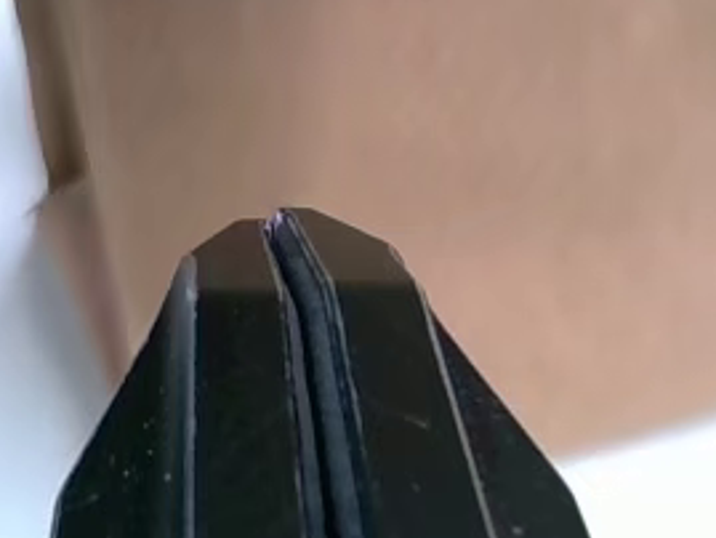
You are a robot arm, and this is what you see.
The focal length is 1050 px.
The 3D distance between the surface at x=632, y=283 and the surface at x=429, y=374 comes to 93 millimeters.
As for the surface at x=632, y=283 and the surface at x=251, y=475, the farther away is the surface at x=632, y=283.
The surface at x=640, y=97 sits 137 millimeters from the camera.
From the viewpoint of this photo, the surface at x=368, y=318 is 72 millimeters away.
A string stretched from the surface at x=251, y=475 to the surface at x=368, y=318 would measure 15 millimeters.
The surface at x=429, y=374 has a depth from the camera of 70 millimeters.
